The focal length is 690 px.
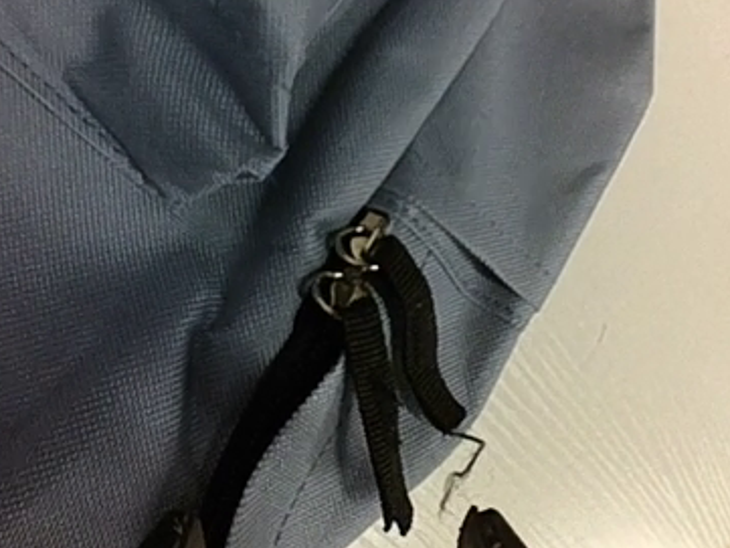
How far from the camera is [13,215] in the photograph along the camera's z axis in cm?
11.9

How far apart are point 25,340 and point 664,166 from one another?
197 millimetres

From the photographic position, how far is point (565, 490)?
0.204 meters

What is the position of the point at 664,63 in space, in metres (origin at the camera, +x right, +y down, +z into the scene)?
(0.104, -0.070, 0.215)

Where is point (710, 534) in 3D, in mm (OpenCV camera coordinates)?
(139, 109, 244)

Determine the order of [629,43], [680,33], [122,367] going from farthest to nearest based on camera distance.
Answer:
[680,33], [629,43], [122,367]

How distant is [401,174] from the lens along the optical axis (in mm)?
151

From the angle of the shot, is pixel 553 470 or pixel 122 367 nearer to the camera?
pixel 122 367

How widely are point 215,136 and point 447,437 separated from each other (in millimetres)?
89

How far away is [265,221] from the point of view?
0.457 feet

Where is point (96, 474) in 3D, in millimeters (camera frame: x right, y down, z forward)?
(-53, 41, 128)

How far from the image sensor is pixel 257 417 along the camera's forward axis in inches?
5.54

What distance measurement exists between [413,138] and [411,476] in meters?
0.078

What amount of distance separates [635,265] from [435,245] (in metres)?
0.091

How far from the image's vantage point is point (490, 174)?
162 millimetres

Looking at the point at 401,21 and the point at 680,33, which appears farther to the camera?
the point at 680,33

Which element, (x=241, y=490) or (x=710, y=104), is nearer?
(x=241, y=490)

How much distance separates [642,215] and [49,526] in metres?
0.190

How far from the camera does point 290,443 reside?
0.139 meters

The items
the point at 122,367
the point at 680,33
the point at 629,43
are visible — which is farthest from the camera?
the point at 680,33

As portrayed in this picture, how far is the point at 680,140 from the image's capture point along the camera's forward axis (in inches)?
8.65

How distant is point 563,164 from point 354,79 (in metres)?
0.062

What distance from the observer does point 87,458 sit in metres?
0.128
